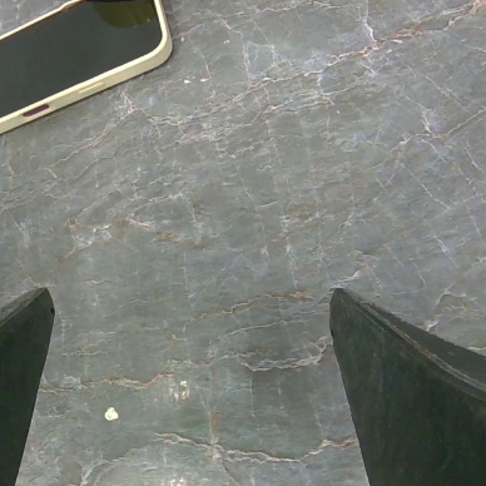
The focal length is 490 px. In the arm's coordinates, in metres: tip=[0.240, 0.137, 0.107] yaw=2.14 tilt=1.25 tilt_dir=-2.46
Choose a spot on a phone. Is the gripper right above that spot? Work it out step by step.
Phone: at (108, 36)
Spot straight below the gripper: (259, 344)
Error right in the picture ≈ -0.084 m
Error up in the picture ≈ 0.197 m
Picture right, in the arm's axes = (cos(yaw), sin(yaw)) = (cos(2.14), sin(2.14)) = (-0.539, 0.842)
Picture up, in the arm's axes = (-sin(yaw), cos(yaw)) = (-0.842, -0.539)
Move = error right * picture right + error up * picture up = -0.084 * (-0.539, 0.842) + 0.197 * (-0.842, -0.539) = (-0.121, -0.177) m
Goal = tip + move = (0.240, 0.137) + (-0.121, -0.177) = (0.119, -0.040) m
Distance to move = sqrt((-0.121)^2 + (-0.177)^2) = 0.214 m
Lined up (within 0.02 m)? 0.214 >= 0.02, so no
